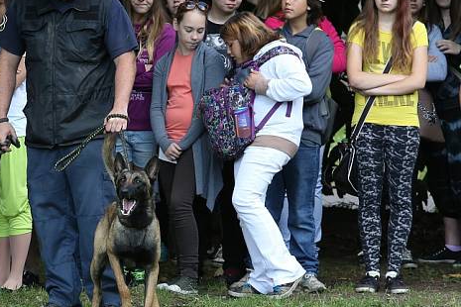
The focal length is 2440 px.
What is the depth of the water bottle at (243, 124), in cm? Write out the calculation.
Opposite edges: (242, 106), (245, 138)
Real size ≈ 21.0 cm
Size in pixels = sqrt((245 - 242)^2 + (138 - 106)^2) = 32 px
Depth = focal length * real size / size in pixels = 2440 * 21.0 / 32 = 1601.2 cm
